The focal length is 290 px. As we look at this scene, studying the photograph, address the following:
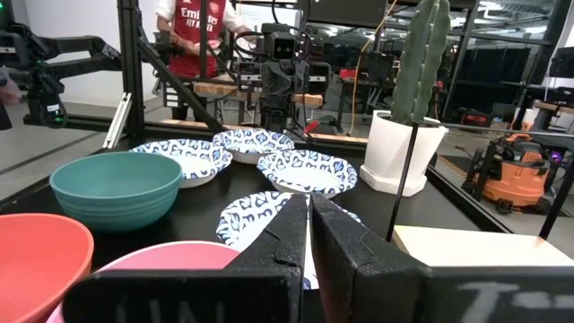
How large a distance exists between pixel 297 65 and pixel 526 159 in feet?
9.355

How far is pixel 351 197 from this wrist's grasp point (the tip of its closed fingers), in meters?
0.445

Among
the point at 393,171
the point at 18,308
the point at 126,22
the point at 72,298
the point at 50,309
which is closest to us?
the point at 72,298

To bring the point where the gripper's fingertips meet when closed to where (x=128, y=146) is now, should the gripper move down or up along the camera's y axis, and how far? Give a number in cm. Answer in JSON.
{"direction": "up", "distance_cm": 5.4}

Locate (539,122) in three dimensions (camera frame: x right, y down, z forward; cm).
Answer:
(293.7, -45.2, 334.0)

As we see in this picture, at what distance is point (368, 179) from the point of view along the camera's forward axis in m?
0.598

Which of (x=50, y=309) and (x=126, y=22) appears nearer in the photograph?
(x=50, y=309)

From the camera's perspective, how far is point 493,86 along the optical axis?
455.5 cm

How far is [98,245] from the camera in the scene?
35.4 centimetres

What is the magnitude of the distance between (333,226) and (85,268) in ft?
0.772

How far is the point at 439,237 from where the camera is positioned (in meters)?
0.354

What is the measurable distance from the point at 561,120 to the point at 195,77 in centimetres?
389.3

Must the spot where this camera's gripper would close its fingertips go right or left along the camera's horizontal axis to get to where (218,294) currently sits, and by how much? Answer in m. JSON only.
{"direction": "left", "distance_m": 0.019}

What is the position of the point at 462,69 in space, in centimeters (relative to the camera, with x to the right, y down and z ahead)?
(286.9, -149.0, 469.2)

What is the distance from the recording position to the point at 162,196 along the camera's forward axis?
36.3 centimetres

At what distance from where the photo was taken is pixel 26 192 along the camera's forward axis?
1.479ft

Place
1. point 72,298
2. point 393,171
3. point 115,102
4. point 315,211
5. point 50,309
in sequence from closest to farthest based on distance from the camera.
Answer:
point 72,298 → point 315,211 → point 50,309 → point 393,171 → point 115,102

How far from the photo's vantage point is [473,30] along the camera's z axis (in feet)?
14.722

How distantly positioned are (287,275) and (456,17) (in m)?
5.662

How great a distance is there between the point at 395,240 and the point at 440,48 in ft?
1.142

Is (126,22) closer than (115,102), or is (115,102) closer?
(126,22)

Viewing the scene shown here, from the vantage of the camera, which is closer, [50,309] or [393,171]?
[50,309]

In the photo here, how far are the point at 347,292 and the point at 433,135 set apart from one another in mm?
522

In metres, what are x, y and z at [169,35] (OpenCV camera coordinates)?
(-0.781, -0.851, 1.961)

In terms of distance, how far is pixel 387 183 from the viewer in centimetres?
56.2

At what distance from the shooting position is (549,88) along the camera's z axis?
3.420 m

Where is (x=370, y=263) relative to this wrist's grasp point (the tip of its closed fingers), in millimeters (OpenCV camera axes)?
(7, 2, -50)
